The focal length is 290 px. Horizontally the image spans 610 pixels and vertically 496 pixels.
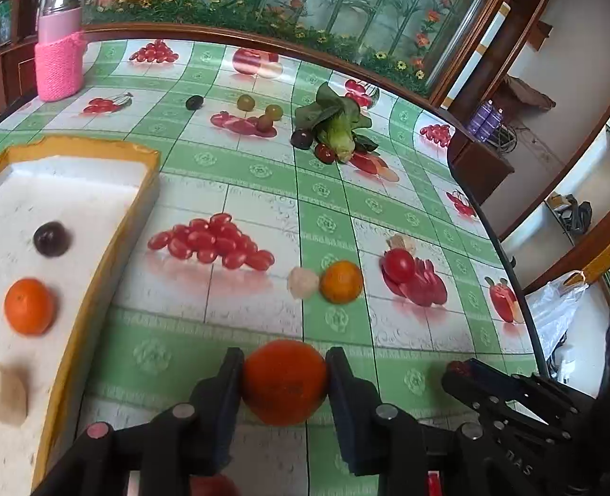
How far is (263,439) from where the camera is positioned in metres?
0.137

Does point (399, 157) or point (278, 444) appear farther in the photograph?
point (399, 157)

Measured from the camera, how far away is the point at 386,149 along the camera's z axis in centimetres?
46.5

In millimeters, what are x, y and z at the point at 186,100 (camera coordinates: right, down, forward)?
(-160, -212, 348)

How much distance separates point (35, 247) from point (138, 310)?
3.69 inches

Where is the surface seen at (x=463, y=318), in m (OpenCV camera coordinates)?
(0.169, 0.069, 0.271)

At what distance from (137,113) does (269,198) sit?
216 mm

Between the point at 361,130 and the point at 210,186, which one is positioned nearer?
the point at 210,186

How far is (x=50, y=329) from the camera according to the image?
121mm

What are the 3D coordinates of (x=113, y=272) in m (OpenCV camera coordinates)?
(-0.105, 0.011, 0.136)

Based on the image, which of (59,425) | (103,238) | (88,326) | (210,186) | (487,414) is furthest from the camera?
(210,186)

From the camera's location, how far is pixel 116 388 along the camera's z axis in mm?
122

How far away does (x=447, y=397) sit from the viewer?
20.0 centimetres

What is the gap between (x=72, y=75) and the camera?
26.1 cm

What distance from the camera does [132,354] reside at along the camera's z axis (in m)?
0.138

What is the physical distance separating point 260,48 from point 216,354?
3.716 ft

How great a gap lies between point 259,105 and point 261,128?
3.48 inches

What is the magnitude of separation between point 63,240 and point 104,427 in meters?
0.155

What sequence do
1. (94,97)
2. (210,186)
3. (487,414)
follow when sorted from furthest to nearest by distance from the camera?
(94,97), (210,186), (487,414)

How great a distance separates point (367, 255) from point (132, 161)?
8.63 inches

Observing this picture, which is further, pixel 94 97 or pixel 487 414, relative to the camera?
pixel 94 97

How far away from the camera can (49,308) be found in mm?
116

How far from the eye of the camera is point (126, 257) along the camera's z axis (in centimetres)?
15.9
